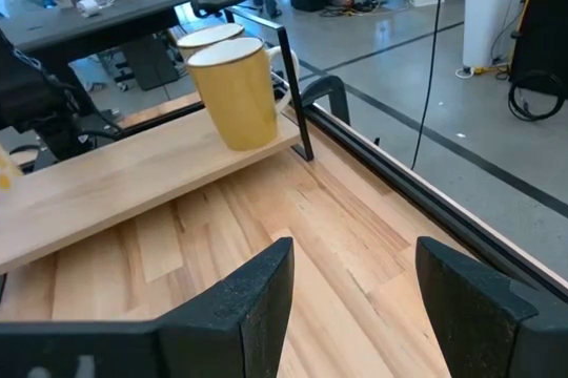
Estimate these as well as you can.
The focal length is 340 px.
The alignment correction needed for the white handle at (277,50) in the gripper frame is 7.1 centimeters to the left and 6.9 centimeters up.
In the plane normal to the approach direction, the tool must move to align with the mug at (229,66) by 11.8 centimeters to the left and 5.2 centimeters up.
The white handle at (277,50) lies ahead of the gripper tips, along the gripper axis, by 34.9 centimeters.
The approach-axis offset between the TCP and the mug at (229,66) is 30.2 centimeters.
